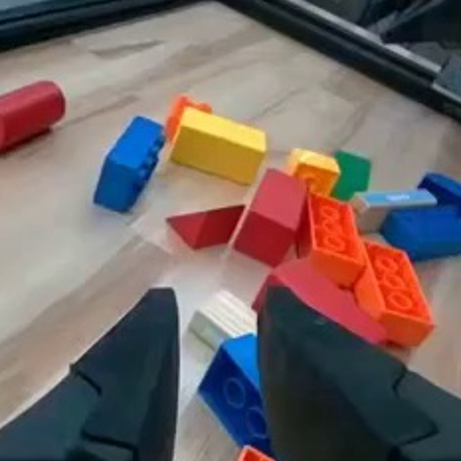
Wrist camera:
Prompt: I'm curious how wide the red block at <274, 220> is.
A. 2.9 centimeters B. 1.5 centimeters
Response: A. 2.9 centimeters

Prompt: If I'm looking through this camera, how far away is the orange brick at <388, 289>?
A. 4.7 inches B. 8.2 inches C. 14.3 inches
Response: C. 14.3 inches

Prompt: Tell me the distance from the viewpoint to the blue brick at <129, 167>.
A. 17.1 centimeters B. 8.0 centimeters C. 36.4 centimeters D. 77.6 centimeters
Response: C. 36.4 centimeters

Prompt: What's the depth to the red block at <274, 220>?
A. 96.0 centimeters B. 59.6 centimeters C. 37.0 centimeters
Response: C. 37.0 centimeters

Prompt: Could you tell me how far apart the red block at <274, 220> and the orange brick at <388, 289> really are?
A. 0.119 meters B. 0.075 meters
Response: B. 0.075 meters

